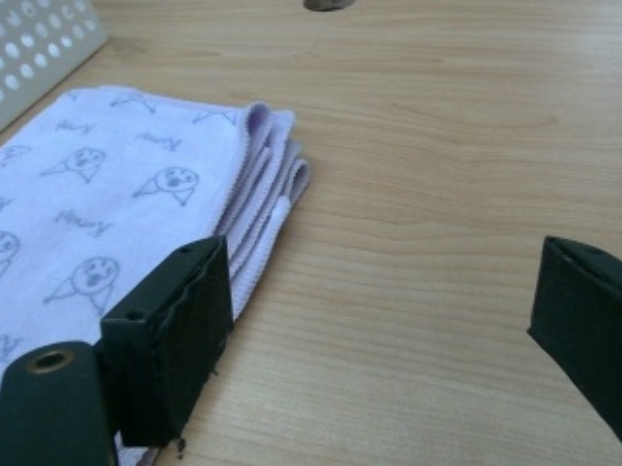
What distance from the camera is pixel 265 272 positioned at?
7.83 inches

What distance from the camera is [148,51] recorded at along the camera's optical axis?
1.202ft

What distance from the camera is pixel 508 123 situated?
0.24m

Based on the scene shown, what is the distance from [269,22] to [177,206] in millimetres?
241

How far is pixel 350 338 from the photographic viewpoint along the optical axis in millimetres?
171

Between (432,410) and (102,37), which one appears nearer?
(432,410)

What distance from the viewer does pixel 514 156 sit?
221mm

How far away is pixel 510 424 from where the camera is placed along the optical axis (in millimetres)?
140

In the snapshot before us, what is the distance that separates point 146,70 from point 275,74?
109 millimetres

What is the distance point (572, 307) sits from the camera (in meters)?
0.08

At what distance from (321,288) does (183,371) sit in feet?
0.38

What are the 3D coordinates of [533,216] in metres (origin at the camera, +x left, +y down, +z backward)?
(-0.107, -0.008, -0.194)

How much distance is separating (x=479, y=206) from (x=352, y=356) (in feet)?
0.32

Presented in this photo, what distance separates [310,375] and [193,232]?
0.08 metres

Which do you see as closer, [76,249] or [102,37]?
[76,249]

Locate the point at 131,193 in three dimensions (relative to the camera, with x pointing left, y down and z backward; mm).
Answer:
(86, -19, -209)

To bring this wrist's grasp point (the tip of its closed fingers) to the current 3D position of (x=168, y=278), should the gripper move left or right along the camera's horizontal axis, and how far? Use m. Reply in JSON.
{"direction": "left", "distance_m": 0.044}

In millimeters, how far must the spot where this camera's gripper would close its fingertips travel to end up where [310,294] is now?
81

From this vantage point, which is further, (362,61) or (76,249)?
(362,61)

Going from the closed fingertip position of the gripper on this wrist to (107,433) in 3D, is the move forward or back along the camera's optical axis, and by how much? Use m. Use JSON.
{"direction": "back", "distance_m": 0.061}

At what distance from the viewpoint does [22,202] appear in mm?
210

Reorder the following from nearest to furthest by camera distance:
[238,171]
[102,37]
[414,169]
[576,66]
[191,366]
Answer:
[191,366] < [238,171] < [414,169] < [576,66] < [102,37]

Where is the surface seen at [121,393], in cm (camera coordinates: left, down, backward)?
(2.9, 2.5, -6.8)

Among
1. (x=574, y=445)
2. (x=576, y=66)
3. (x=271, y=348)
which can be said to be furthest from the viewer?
(x=576, y=66)

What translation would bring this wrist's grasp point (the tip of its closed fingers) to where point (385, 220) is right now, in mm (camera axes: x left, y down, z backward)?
(-19, -13, -96)

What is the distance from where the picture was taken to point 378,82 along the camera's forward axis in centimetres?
28.6

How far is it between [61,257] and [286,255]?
0.316 feet
